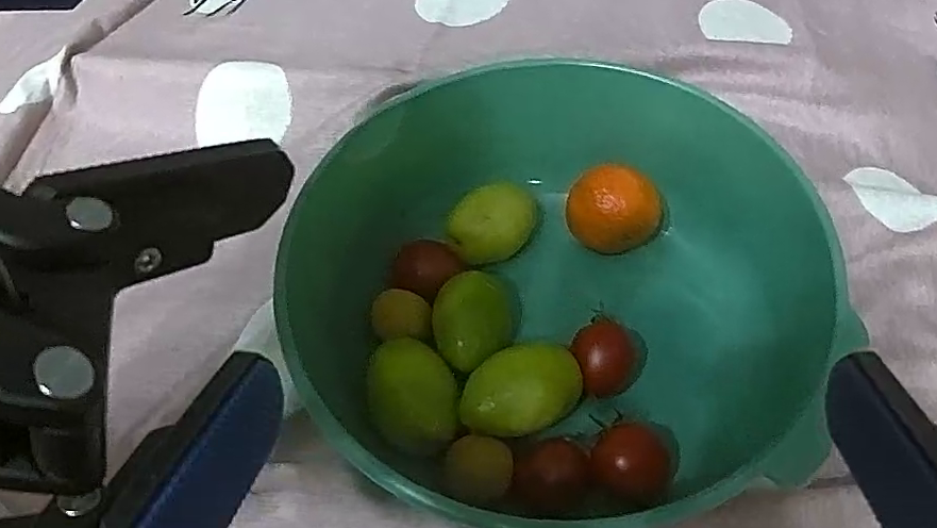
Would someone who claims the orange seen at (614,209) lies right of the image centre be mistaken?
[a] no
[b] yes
a

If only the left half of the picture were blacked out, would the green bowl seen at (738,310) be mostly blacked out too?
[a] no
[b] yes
a

